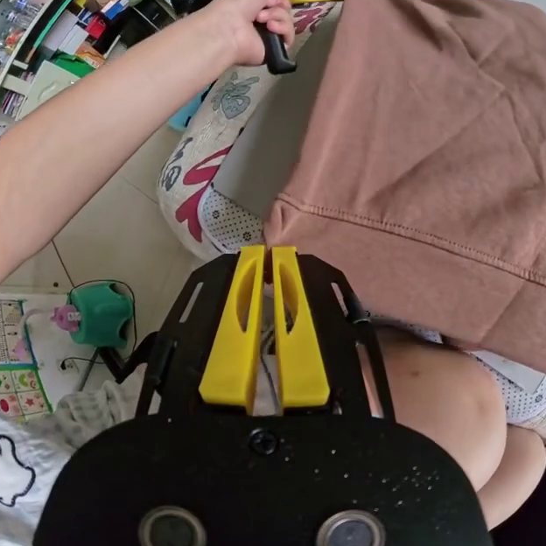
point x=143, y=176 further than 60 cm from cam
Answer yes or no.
Yes.
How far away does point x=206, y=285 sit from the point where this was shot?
9.3 cm.
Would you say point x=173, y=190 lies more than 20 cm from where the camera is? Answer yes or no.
Yes.
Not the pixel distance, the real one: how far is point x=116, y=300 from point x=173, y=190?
112.1 cm.
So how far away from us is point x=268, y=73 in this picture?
22.4 cm.
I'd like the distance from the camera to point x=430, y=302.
16.9 cm.
